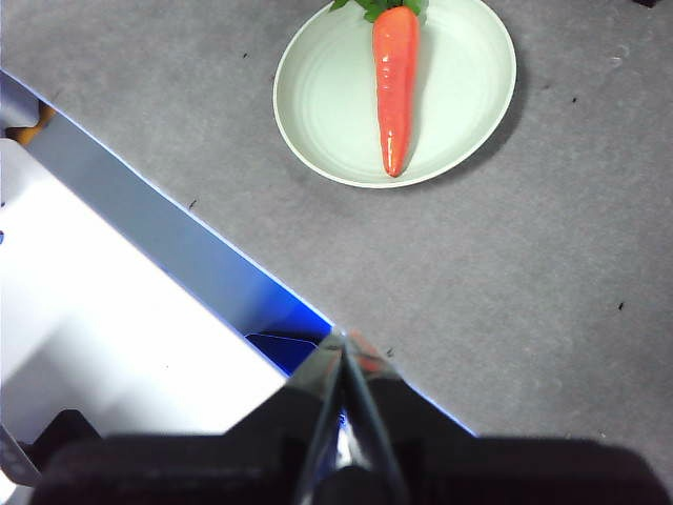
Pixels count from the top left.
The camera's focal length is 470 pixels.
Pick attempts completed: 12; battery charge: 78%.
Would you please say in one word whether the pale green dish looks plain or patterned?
Plain

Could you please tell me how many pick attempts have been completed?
12 pick attempts have been completed.

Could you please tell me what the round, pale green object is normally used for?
Serving food

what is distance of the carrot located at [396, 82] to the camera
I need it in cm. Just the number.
37.7

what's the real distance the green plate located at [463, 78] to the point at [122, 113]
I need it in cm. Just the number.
32.5

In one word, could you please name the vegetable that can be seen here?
Carrot

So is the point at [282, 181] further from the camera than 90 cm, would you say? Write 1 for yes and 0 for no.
0

